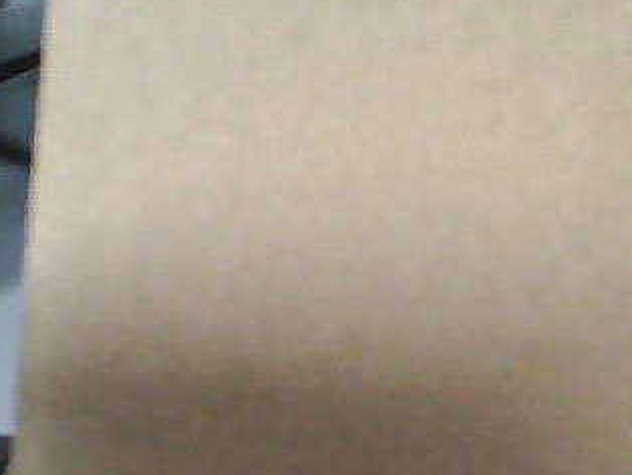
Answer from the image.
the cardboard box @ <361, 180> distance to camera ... 8.0 centimeters
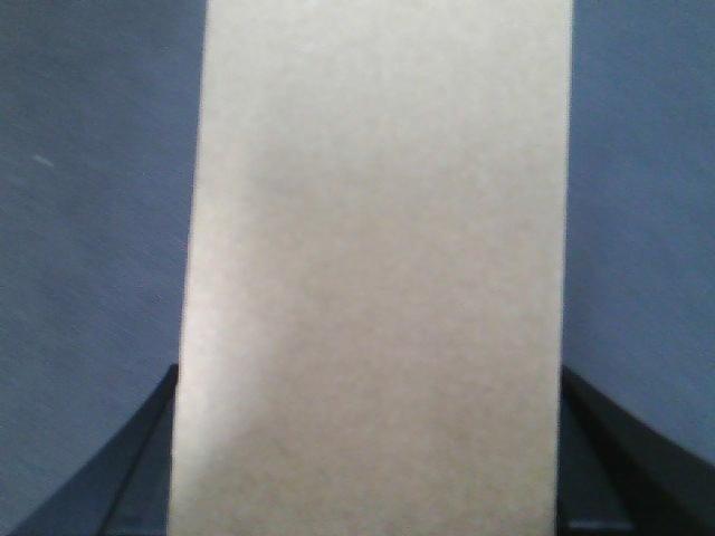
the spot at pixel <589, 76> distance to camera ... 29.1 centimeters
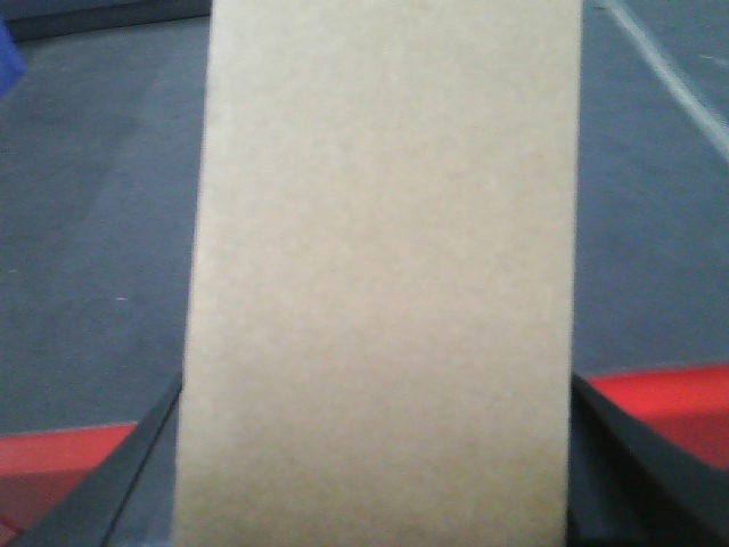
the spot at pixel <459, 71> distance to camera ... 8.2 centimeters
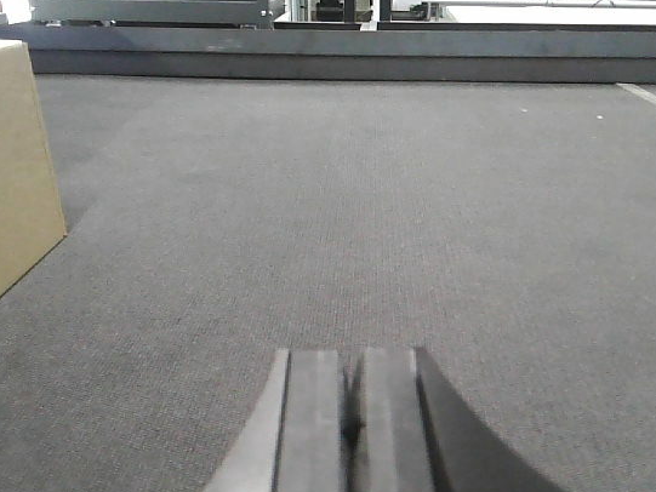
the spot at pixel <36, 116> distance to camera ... 43.8 centimeters
